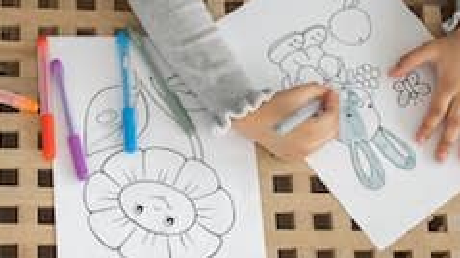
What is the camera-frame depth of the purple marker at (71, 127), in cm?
88.9
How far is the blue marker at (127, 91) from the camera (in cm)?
91.0
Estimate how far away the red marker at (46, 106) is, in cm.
89.6
